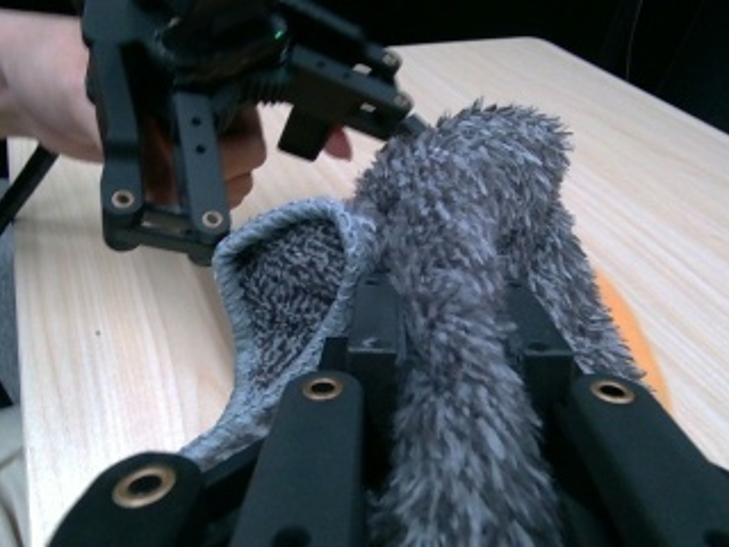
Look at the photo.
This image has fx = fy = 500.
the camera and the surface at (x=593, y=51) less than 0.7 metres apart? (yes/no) No.
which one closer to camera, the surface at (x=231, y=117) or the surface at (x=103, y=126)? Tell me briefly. The surface at (x=103, y=126) is the nearer one.
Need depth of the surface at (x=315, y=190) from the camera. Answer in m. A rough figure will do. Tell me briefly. Roughly 0.34 metres.
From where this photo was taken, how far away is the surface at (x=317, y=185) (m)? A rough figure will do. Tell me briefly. Roughly 0.35 metres.
